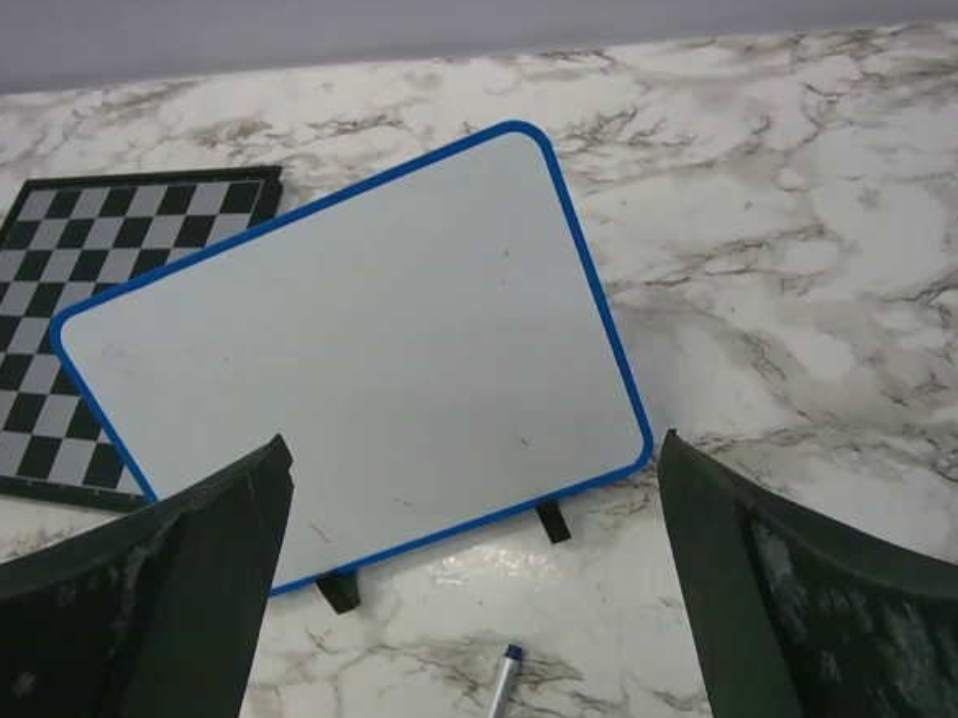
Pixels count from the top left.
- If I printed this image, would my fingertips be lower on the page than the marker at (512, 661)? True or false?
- False.
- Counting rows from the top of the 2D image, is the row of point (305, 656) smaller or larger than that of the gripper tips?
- The row number is larger for point (305, 656).
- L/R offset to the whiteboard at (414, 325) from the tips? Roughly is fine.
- 0.04 metres to the left, approximately.
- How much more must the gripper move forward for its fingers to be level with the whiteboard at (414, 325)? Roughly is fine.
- Around 0.17 metres to go.
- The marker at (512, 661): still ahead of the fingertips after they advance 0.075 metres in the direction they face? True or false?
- False
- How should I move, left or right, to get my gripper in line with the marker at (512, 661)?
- Looks like right.
